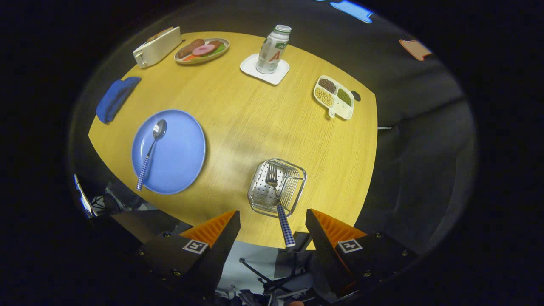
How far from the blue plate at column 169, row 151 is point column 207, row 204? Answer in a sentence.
The straight-line distance between point column 207, row 204 and the blue plate at column 169, row 151 is 16.6 cm.
